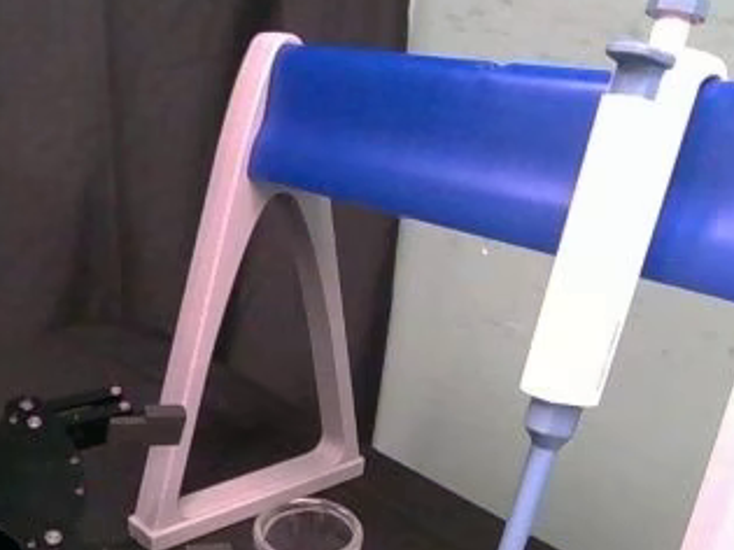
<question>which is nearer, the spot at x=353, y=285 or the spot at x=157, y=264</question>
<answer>spot at x=157, y=264</answer>
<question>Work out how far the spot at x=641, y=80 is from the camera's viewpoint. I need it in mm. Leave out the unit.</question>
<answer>311</answer>
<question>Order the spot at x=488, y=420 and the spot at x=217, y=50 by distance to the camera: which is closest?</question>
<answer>spot at x=217, y=50</answer>
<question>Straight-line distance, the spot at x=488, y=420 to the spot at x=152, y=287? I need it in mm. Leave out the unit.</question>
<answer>385</answer>
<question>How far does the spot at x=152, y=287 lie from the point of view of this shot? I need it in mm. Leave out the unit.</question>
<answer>877</answer>
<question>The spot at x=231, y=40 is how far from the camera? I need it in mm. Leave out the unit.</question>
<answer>845</answer>
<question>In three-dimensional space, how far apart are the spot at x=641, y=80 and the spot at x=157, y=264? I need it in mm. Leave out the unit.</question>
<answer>632</answer>
